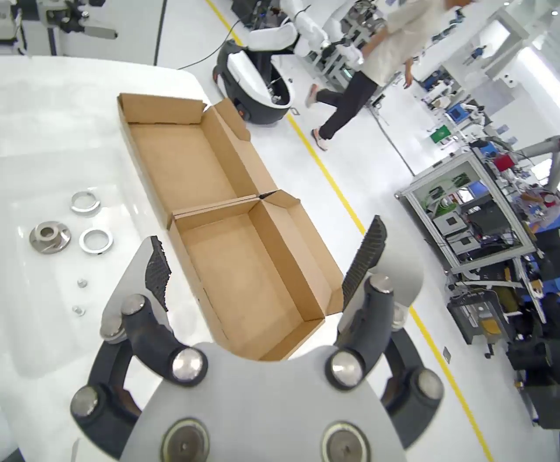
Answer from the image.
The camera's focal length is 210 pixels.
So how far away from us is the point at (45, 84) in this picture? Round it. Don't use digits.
forty-four centimetres

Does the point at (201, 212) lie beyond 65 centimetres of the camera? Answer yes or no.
no

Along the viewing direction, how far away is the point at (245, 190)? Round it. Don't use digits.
fifty-six centimetres

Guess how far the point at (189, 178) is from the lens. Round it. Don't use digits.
fifty-two centimetres

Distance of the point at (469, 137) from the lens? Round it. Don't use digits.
five hundred forty-two centimetres

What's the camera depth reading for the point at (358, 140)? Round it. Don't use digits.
two hundred ninety-three centimetres

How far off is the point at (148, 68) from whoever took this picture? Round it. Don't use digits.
sixty-two centimetres

